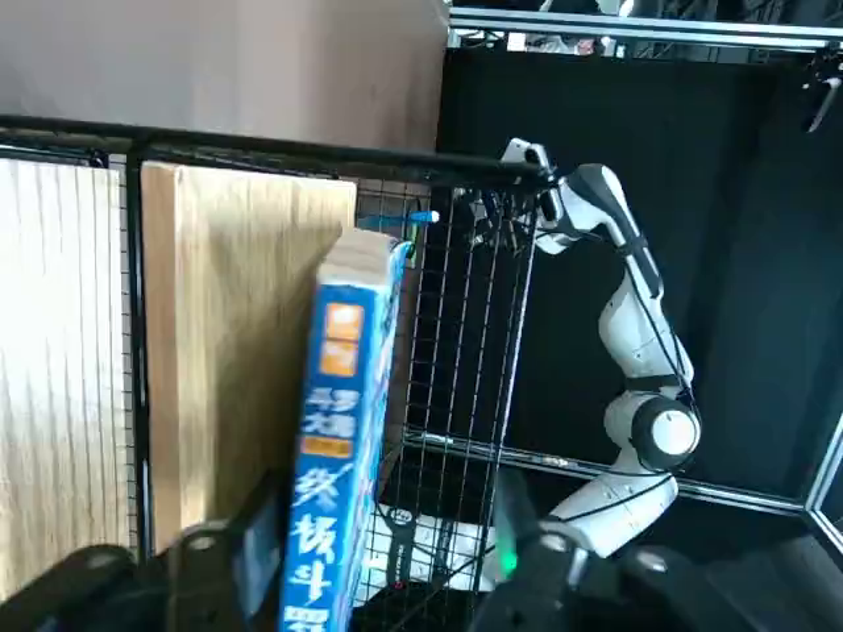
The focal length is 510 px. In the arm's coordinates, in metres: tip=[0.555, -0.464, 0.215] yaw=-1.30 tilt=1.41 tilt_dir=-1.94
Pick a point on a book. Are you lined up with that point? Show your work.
Book: pixel (358, 277)
Going straight down, the gripper lands at: (225, 456)
Gap right in the image ≈ 0.013 m
Gap up in the image ≈ 0.071 m
Image right, in the arm's axes = (cos(yaw), sin(yaw)) = (cos(-1.30), sin(-1.30)) = (0.267, -0.964)
Image up, in the arm's axes = (-sin(yaw), cos(yaw)) = (0.964, 0.267)
Move = gap right · image right + gap up · image up = 0.013 · (0.267, -0.964) + 0.071 · (0.964, 0.267) = (0.072, 0.006) m
Target = tip + move = (0.555, -0.464) + (0.072, 0.006) = (0.627, -0.458) m
Length of the move = √(0.072² + 0.006²) = 0.072 m
Lined up (within 0.02 m)? 0.072 ≥ 0.02, so no
